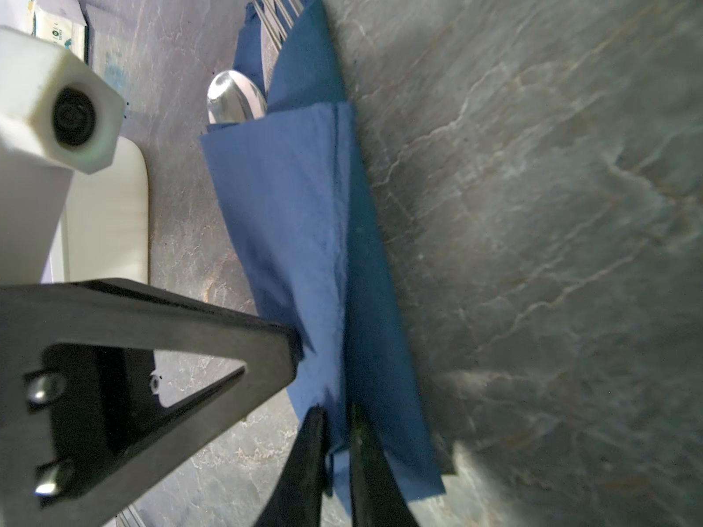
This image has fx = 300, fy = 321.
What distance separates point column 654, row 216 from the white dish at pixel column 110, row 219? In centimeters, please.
Approximately 33.0 cm
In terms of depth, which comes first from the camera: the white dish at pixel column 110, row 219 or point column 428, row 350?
Point column 428, row 350
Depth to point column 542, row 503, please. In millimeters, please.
Approximately 83 mm
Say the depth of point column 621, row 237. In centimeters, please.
Approximately 6.7 cm
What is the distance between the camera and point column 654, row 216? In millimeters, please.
Approximately 64 mm
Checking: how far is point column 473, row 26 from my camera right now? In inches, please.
Approximately 3.2 in
